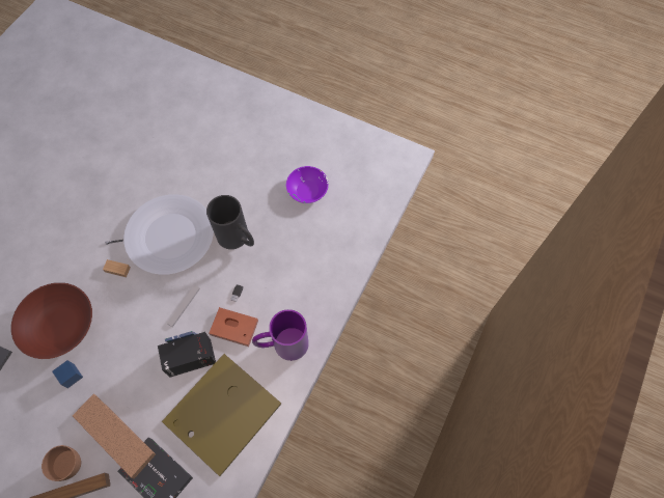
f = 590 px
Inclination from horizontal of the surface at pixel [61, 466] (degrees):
0°
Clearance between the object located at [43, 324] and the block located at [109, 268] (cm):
6.3 cm
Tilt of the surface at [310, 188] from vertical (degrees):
89°
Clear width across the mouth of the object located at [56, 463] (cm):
5.5 cm
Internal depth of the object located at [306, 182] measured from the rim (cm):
2.4 cm
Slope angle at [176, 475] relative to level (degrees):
1°
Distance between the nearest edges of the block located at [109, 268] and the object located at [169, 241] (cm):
1.0 cm
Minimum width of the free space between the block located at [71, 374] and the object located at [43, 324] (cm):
1.2 cm
